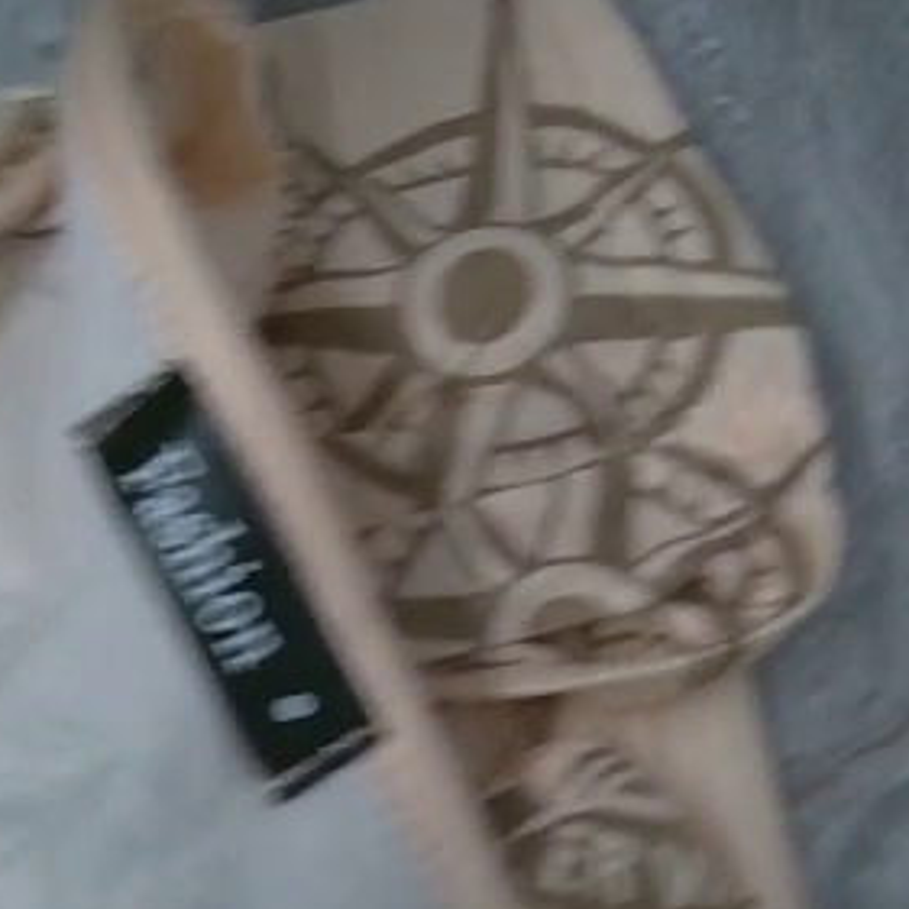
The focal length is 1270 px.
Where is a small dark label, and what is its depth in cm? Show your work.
Location: (234, 580)
Edges: (126, 395), (332, 772)
Apparent size = sqrt((332 - 126)^2 + (772 - 395)^2) = 430 px
Real size ≈ 5.0 cm
Depth = focal length * real size / apparent size = 1270 * 5.0 / 430 = 14.8 cm
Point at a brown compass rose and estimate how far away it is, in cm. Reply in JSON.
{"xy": [490, 295], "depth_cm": 17.9}
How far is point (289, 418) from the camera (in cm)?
14.7
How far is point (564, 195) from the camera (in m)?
0.183
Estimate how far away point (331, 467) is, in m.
0.176
